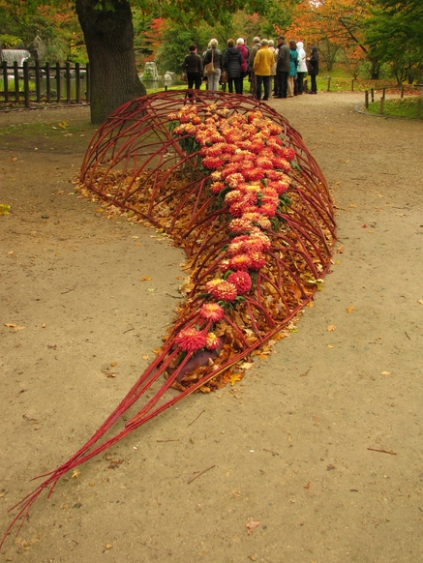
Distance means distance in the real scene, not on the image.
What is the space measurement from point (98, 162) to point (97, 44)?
4214 mm

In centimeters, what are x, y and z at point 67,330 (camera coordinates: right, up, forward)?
(-100, -34, 431)

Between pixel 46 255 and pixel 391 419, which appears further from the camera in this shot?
pixel 46 255

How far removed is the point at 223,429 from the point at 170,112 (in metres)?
5.98

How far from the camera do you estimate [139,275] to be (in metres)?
5.34

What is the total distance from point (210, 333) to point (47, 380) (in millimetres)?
1010

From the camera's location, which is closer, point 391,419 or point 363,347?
point 391,419

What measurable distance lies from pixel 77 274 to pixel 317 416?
110 inches

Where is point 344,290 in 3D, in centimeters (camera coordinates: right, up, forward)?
(106, -7, 497)

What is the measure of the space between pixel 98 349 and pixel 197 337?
803mm

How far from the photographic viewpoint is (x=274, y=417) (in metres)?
3.31

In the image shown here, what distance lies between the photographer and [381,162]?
9.81 m

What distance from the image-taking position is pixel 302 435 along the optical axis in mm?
3154

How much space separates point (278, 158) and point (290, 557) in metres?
4.50

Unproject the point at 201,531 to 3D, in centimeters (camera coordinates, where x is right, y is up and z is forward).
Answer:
(-4, -104, 258)

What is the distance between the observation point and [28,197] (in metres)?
7.89

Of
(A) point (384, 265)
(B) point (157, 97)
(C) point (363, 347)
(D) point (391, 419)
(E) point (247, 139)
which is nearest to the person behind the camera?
(D) point (391, 419)

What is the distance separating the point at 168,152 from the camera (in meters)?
10.3

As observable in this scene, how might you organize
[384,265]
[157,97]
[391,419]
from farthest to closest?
[157,97]
[384,265]
[391,419]

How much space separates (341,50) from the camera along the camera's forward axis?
36173 mm

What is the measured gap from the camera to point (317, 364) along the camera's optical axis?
3843 mm

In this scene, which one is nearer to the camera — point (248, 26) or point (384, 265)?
point (384, 265)

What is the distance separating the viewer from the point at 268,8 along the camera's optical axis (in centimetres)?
1201
